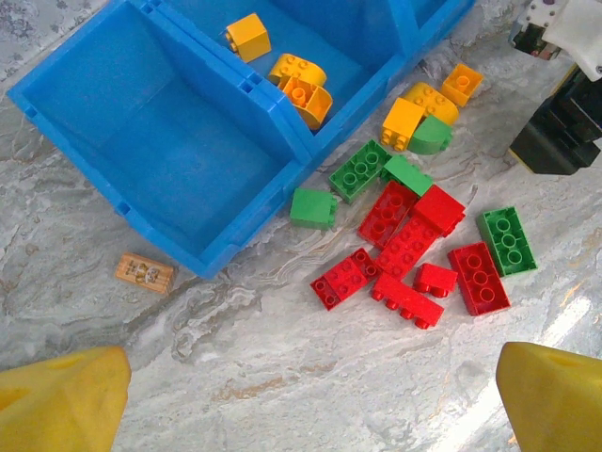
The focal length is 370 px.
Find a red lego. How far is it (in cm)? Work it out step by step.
Pixel: (480, 282)
Opposite edges: (466, 246), (490, 311)
Apparent size = sqrt((490 - 466)^2 + (311 - 246)^2) = 69 px
Real size ≈ 6.4 cm
Depth = focal length * real size / apparent size = 370 * 6.4 / 69 = 34.3 cm
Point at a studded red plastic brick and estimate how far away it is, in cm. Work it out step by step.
Pixel: (396, 201)
Opposite edges: (369, 241), (405, 188)
Apparent size = sqrt((405 - 369)^2 + (241 - 188)^2) = 64 px
Real size ≈ 6.4 cm
Depth = focal length * real size / apparent size = 370 * 6.4 / 64 = 37.0 cm
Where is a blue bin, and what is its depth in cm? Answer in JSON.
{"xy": [198, 150], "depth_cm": 42.4}
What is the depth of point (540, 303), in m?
0.352
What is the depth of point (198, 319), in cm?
37.8
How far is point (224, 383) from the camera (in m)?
0.360
